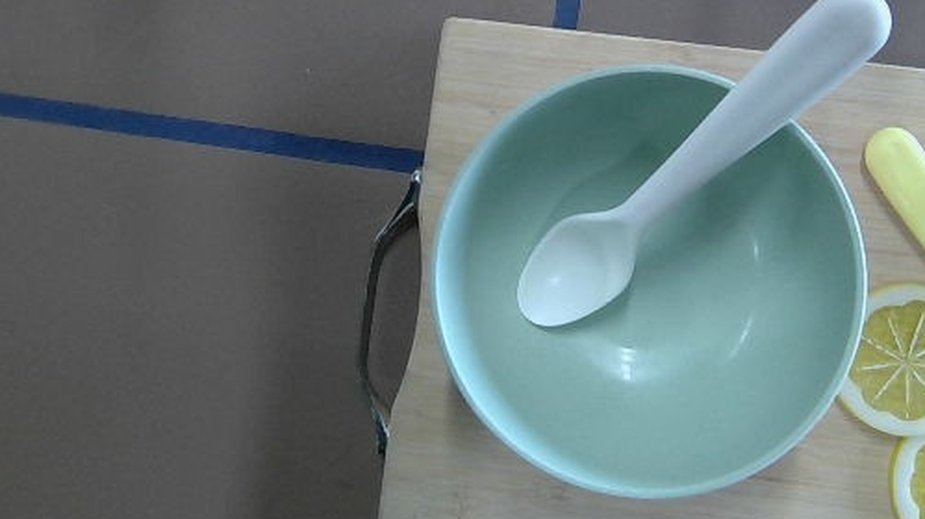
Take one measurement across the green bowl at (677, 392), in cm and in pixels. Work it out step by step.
Actual span ≈ 13.4 cm
Edges: (648, 67), (648, 495)
Span in the image = 495 - 67 = 428 px
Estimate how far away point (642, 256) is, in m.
0.321
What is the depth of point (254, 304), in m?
0.365
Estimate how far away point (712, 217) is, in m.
0.311
